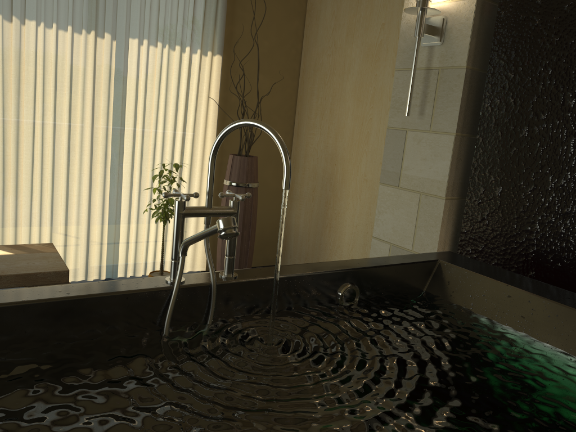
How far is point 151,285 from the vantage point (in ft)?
4.33

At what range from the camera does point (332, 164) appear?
3651 mm

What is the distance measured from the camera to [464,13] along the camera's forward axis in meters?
2.31

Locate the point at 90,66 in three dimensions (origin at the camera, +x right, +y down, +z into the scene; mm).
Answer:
(-1236, -886, 3118)

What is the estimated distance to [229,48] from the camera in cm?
362

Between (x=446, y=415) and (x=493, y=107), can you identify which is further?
(x=493, y=107)

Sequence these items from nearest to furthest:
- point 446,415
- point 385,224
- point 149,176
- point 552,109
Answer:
1. point 446,415
2. point 552,109
3. point 385,224
4. point 149,176

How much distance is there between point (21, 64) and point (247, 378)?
260cm

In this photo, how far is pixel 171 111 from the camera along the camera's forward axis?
11.3ft

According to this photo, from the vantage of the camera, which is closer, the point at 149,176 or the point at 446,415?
the point at 446,415

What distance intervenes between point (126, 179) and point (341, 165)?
58.7 inches

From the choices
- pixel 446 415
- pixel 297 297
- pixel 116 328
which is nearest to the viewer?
pixel 446 415

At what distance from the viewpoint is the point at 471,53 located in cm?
230

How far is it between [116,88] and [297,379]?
265cm

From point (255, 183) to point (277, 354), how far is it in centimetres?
187

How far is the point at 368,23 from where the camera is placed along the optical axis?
10.9 feet

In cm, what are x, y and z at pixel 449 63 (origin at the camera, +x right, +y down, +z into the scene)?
(77, -69, 238)

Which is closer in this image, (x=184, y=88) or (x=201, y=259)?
(x=184, y=88)

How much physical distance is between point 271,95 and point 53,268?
2.14m

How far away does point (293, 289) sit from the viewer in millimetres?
1549

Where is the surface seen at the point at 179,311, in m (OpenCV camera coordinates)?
(-0.29, 0.28, 1.35)

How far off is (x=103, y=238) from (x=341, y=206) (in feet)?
5.44

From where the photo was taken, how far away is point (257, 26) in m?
3.71
